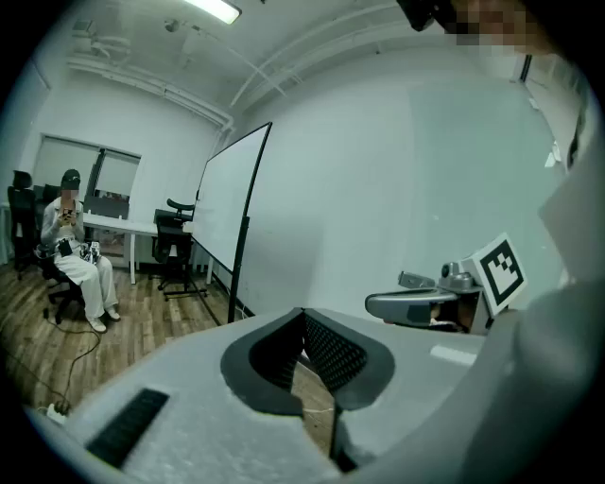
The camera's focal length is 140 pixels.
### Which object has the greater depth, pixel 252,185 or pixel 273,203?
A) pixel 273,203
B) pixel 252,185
A)

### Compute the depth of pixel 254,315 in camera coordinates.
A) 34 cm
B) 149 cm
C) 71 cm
B)

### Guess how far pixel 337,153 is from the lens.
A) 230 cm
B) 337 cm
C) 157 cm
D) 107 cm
D)

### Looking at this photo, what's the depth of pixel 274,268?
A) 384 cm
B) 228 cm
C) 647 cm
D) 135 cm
D)

